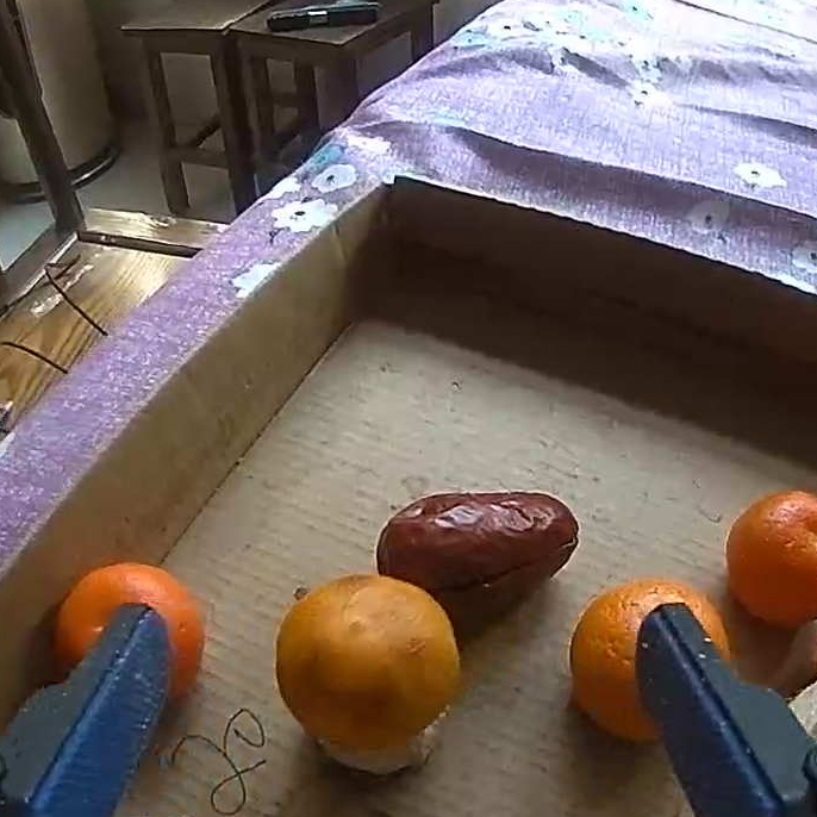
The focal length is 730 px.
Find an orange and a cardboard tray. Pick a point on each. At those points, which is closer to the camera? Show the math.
Orange: pixel (362, 652), depth ≈ 11.8 cm
Cardboard tray: pixel (449, 340), depth ≈ 23.9 cm
Compare the depths: 11.8 < 23.9
Answer: orange
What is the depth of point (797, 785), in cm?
6.5
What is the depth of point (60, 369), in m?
0.583
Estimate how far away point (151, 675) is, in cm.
10.5
